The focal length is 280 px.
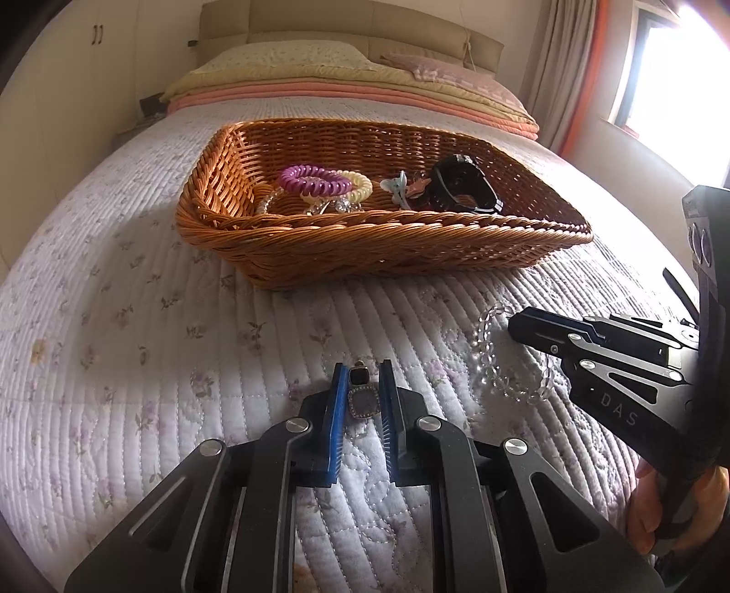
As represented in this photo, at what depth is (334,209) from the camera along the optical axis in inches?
6.69

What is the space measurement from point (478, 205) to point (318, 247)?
6.43 inches

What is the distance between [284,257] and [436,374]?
92mm

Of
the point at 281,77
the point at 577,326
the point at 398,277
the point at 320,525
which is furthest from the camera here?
the point at 281,77

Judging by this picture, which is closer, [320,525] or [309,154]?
[320,525]

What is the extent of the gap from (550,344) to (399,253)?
0.326 feet

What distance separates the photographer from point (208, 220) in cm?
9.3

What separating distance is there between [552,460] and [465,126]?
1012 millimetres

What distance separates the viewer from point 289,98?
731 millimetres

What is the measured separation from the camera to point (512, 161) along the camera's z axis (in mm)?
237

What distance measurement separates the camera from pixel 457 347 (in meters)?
0.15

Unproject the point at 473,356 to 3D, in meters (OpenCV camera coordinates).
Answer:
(0.060, 0.030, 0.146)

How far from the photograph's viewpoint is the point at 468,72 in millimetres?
980

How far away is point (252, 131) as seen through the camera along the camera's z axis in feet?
0.65

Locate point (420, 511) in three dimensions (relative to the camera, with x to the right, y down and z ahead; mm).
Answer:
(23, 85, 90)

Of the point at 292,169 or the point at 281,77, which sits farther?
the point at 281,77

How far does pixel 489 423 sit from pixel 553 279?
0.540 ft

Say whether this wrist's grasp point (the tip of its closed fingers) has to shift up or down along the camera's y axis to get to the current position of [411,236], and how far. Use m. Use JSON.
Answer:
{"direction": "up", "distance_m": 0.061}

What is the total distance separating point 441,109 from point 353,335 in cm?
119.8

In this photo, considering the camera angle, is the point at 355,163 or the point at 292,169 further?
the point at 355,163

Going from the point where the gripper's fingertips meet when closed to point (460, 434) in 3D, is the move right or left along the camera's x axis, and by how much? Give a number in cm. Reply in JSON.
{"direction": "right", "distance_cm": 2.8}

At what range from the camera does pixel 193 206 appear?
9.9 cm

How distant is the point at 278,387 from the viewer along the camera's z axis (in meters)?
0.12

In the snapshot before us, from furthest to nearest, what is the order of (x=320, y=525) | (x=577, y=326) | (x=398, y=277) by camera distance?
(x=398, y=277)
(x=577, y=326)
(x=320, y=525)

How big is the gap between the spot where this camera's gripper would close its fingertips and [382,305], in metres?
0.05

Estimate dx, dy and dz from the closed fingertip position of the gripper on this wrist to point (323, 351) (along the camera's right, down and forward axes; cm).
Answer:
(-2.0, -1.0, 0.4)

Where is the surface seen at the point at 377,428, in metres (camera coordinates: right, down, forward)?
(0.006, 0.055, 0.114)
